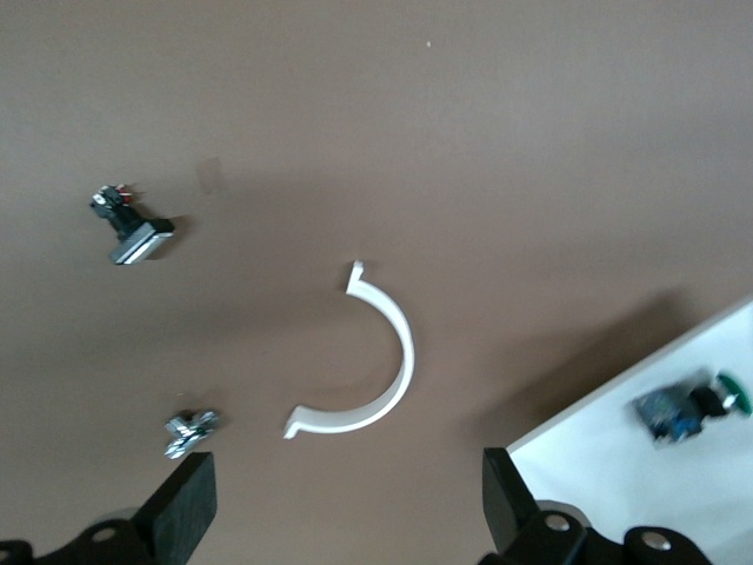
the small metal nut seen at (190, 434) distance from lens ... 46.6 cm
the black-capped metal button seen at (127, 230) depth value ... 39.6 cm
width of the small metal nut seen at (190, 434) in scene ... 3.5 cm
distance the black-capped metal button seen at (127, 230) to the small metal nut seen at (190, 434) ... 21.5 cm
